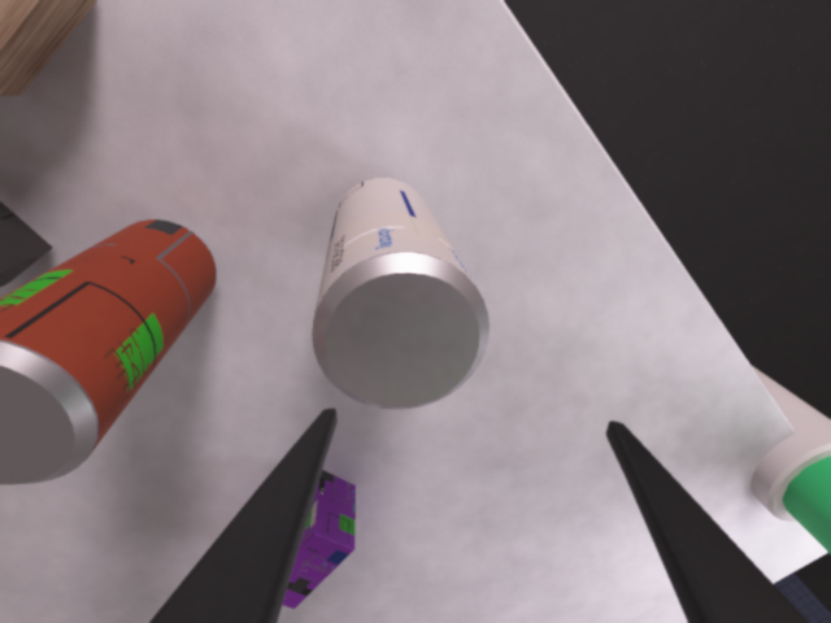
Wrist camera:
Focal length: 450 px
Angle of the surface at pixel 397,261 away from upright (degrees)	45 deg
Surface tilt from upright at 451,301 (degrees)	90 deg
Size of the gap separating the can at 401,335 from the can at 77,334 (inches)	2.6 in
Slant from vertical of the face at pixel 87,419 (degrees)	44 deg
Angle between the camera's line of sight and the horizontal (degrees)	63 deg
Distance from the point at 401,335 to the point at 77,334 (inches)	4.0 in
